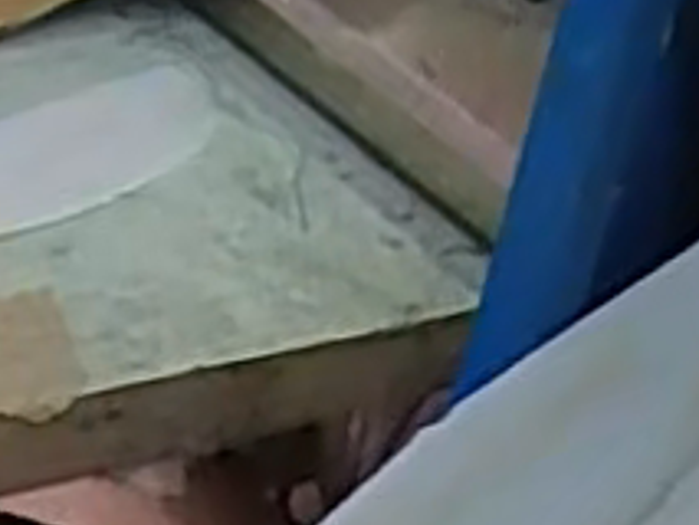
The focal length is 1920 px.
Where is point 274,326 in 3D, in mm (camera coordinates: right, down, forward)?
(-28, 24, 718)

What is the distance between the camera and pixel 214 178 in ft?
2.649

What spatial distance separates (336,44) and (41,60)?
13.5 centimetres

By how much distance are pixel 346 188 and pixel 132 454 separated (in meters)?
0.182

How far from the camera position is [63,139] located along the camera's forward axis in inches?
31.70

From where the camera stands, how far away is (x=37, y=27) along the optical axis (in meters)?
0.879

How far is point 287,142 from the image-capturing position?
2.776ft

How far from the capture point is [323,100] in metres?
0.869

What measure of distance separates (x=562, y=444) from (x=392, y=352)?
0.129 metres

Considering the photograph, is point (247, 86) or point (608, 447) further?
point (247, 86)

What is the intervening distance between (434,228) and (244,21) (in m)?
0.160

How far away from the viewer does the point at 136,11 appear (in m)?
0.906

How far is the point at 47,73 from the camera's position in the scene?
2.803 ft

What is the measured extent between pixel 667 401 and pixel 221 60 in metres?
0.342

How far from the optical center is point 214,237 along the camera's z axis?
76.2 cm

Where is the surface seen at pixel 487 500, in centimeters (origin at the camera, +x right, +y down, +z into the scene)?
(4.3, 7.5, 62.2)

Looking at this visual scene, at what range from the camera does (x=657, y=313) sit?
2.018 ft

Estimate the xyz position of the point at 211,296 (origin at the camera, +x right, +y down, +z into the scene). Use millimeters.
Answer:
(-52, 13, 726)

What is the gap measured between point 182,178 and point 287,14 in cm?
12.8
